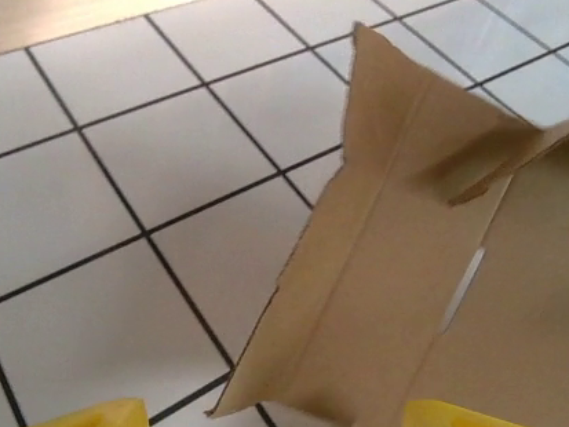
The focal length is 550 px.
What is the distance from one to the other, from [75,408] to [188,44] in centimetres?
29.1

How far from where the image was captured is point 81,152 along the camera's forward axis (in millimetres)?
354

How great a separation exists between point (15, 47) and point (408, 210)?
33.9cm

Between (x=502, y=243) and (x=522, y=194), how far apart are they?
21mm

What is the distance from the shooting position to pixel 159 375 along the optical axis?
0.27 metres

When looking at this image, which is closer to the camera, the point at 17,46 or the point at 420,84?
the point at 420,84

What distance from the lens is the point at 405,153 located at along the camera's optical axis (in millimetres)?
200

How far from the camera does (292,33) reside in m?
0.46

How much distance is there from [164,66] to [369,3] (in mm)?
209

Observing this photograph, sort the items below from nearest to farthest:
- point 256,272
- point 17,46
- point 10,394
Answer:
point 10,394 → point 256,272 → point 17,46

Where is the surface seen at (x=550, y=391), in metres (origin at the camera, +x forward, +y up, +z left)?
(0.240, -0.078, -0.117)

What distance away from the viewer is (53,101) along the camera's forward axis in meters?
0.38

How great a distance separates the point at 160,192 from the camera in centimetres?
34.3

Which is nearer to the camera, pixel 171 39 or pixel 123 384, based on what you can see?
pixel 123 384

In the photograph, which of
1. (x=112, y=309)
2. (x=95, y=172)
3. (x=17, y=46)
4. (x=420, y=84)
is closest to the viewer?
(x=420, y=84)

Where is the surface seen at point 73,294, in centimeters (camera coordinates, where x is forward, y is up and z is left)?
(29.3, -4.4, 11.5)

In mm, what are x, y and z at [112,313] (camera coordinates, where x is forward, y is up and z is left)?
(289, -54, 93)

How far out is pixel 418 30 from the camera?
0.49 meters

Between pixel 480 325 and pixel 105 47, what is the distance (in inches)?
13.36

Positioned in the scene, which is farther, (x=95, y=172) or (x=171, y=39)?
(x=171, y=39)

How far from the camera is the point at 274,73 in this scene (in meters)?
0.43

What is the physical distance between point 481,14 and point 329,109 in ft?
0.71

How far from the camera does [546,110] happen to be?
1.459 ft
